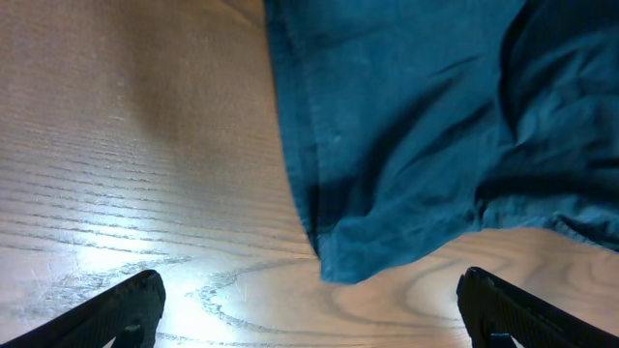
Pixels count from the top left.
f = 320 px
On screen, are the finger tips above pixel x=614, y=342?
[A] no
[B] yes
B
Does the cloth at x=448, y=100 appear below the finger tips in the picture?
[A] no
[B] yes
A
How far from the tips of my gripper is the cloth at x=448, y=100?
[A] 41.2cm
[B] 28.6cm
B
